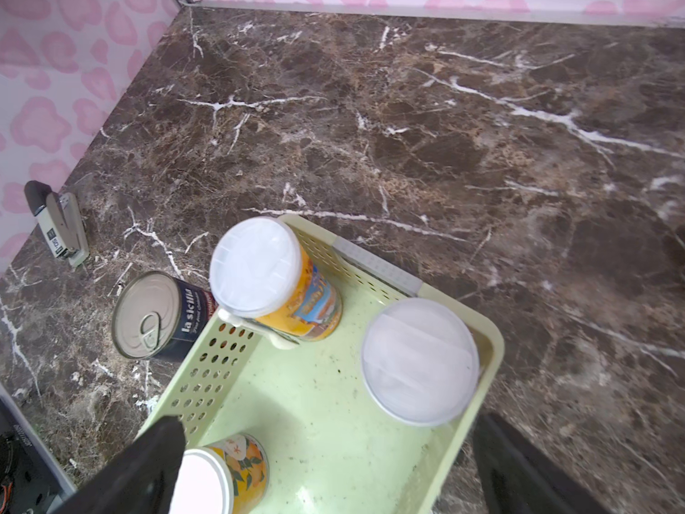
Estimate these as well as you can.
In this image, the depth of the stapler at 57,228 is roughly 17.2 inches.
distance from the spot at 365,165 to the red-labelled can at 150,317 is roughly 10.9 inches
In this image, the depth of the spot at 273,409 is roughly 12.1 inches.
